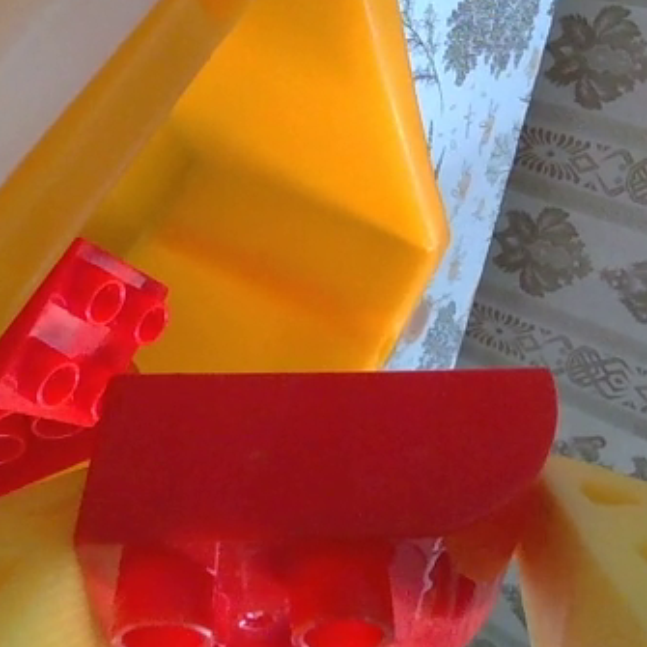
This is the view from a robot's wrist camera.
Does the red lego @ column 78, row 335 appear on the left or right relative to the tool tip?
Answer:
Should be left.
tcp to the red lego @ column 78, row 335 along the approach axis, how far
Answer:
4.1 centimeters from the fingertips.
